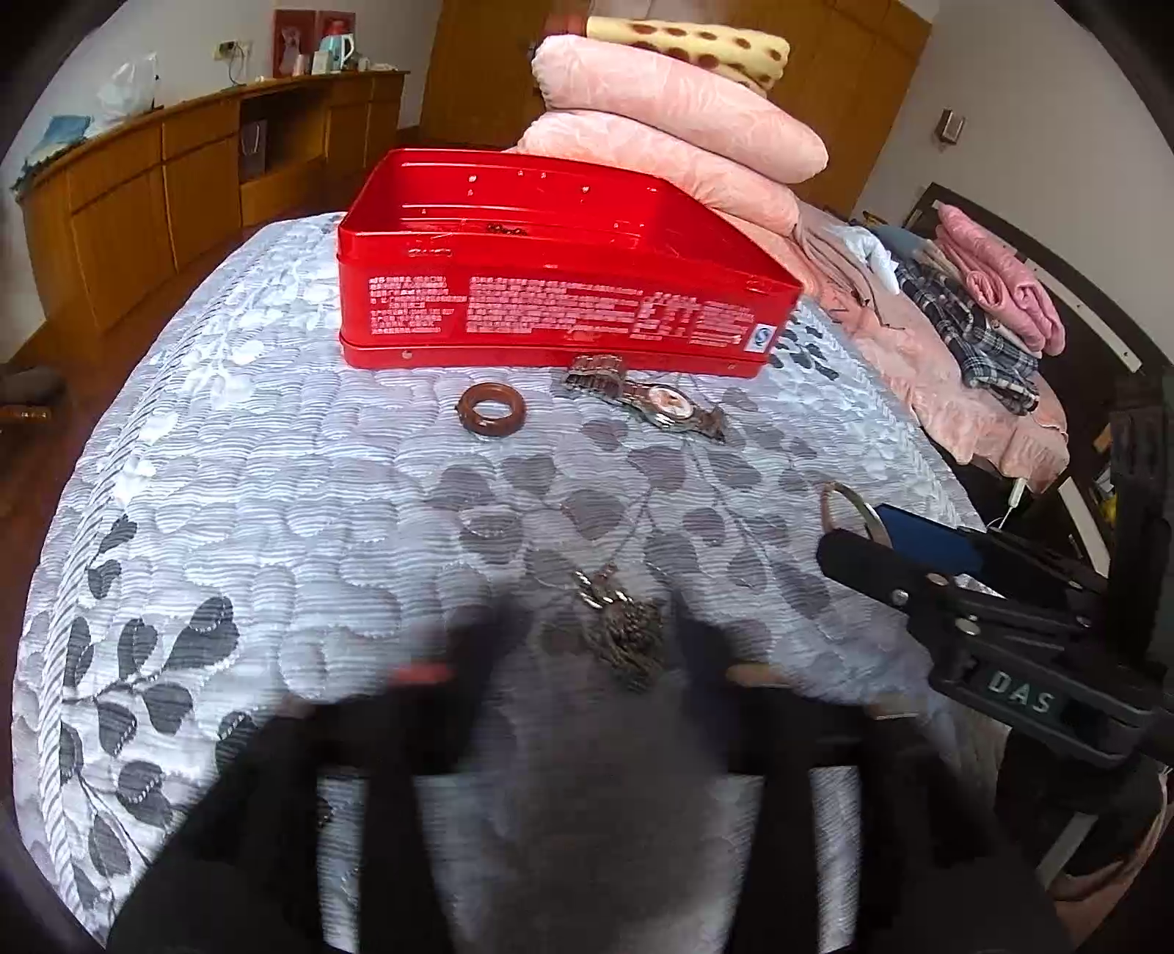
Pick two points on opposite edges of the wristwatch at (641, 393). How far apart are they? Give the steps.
True size ≈ 8.1 cm
Opposite edges: (572, 363), (723, 429)
Size in pixels = √((723 − 572)² + (429 − 363)²) = 165 px
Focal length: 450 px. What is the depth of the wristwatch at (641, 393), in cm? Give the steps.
Depth = focal length × true size / size in pixels = 450 × 8.1 / 165 = 22.1 cm
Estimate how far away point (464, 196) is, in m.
0.324
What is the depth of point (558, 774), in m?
0.109
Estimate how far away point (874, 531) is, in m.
0.167
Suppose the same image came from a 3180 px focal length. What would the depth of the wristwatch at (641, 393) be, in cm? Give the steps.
Depth = focal length × true size / size in pixels = 3180 × 8.1 / 165 = 156.1 cm
